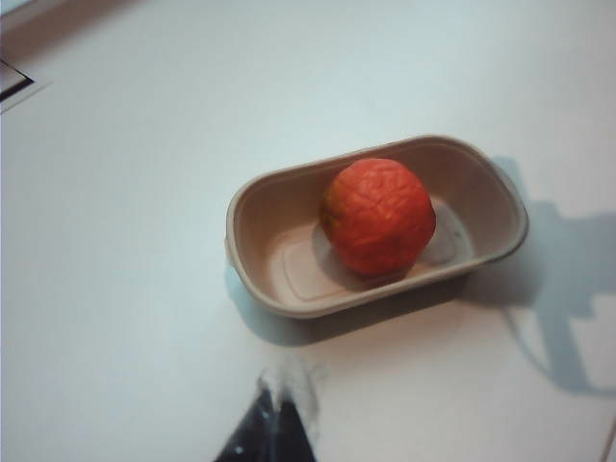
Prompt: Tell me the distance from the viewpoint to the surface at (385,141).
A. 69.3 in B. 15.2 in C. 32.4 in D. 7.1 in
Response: B.

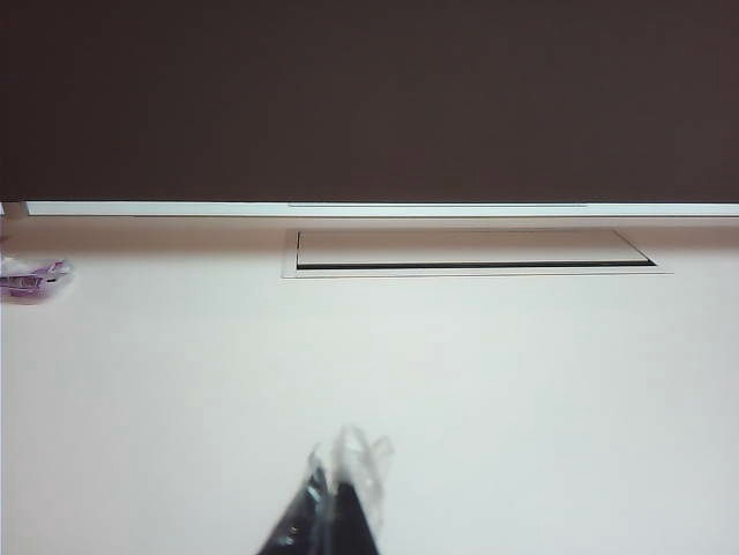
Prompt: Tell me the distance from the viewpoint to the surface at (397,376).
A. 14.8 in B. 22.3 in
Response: A.

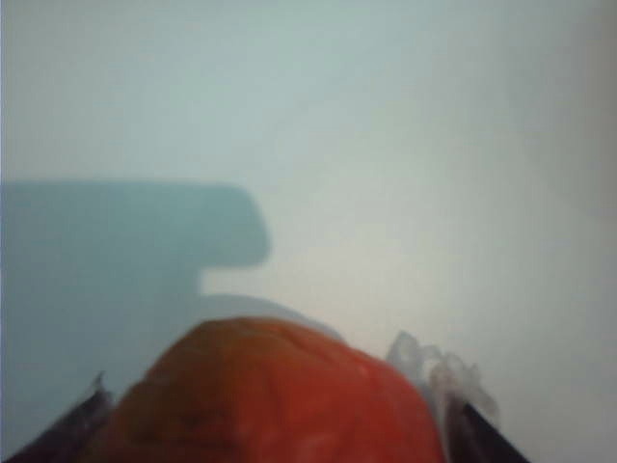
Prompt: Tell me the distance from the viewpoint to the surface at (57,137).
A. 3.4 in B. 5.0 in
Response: B.

